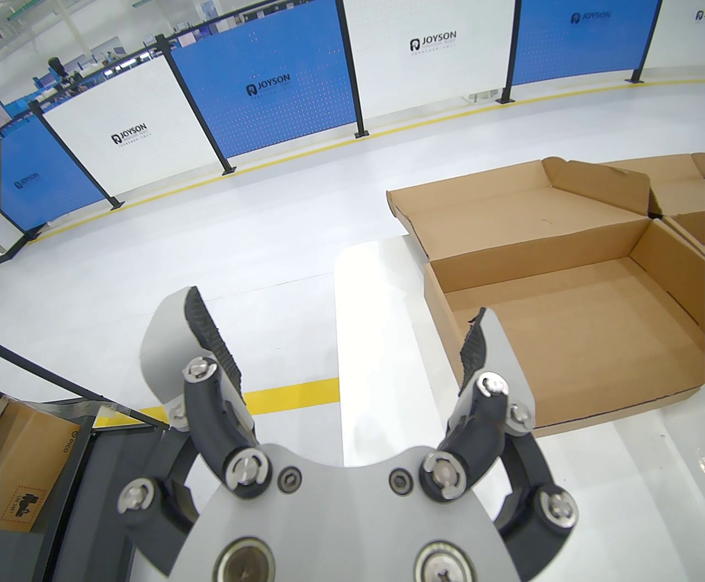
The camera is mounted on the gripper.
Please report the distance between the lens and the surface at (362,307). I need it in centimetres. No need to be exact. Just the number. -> 41
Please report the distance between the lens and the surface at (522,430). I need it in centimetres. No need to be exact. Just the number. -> 8
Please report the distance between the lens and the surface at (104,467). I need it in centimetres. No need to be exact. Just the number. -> 72
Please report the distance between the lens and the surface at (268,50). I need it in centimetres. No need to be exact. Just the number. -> 217
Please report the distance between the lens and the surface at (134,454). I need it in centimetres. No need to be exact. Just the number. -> 73
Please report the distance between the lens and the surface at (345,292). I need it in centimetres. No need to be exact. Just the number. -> 44
